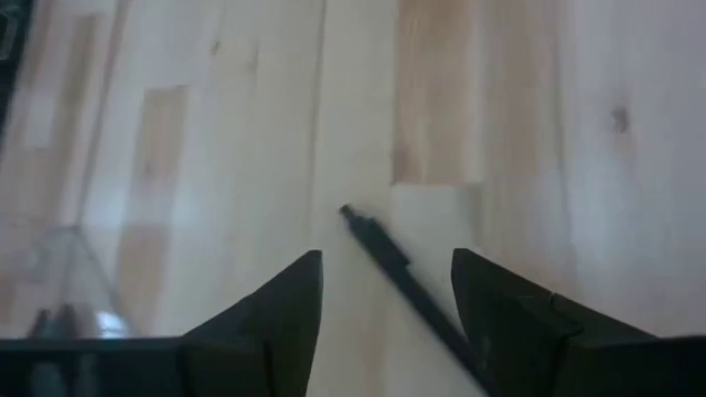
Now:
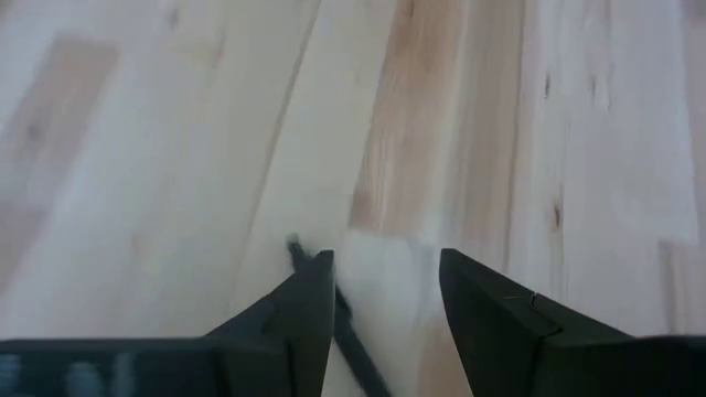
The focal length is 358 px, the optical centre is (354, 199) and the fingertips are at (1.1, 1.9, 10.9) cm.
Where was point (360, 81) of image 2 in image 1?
[379, 39]
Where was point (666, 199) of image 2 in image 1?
out of view
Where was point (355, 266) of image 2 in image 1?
[406, 218]
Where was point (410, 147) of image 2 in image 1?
[440, 91]
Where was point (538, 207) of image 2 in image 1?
[595, 116]
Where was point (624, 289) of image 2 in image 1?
out of view
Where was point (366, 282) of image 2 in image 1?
[420, 230]
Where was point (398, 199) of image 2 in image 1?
[437, 146]
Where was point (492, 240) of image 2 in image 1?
[544, 164]
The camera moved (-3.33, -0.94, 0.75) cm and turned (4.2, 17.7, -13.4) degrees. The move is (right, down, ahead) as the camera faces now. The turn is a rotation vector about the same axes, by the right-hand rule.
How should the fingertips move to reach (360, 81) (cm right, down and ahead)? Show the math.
In image 1: (379, 39)
Lens distortion: small
With the camera's turn undone = (379, 39) rotated by (-4.2, -17.7, 13.4) degrees = (302, 65)
Shift in x = 302 - 360 = -58 px
Pixels from centre = 302 - 354 = -52 px
Depth = (focal length × move right - pixels from centre × move ahead) / shift = (358 × (-3.33) - (-52) × 0.75) / (-58) = (-1192.14 - (-39)) / (-58) = -1153.14 / (-58) = 19.9 cm
Right of the camera = (x - centre x) × depth / focal length = (360 - 354) × 19.9 / 358 = 0.3 cm
Down from the camera = (y - centre y) × depth / focal length = (81 - 199) × 19.9 / 358 = -6.6 cm
Offset = (right, down, depth) - fingertips = (0.3, -6.6, 19.9) - (1.1, 1.9, 10.9) = (-0.8, -8.5, 9.0) cm
Between the fingers? no
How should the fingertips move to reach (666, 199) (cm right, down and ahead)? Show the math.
In image 1: out of view, so can't triangulate
Depth ≈ 18.5 cm
Right of the camera ≈ 16.3 cm
Down from the camera ≈ 0.0 cm
Offset = (right, down, depth) - fingertips = (16.3, 0.0, 18.5) - (1.1, 1.9, 10.9) = (15.2, -1.9, 7.6) cm
Between the fingers? no
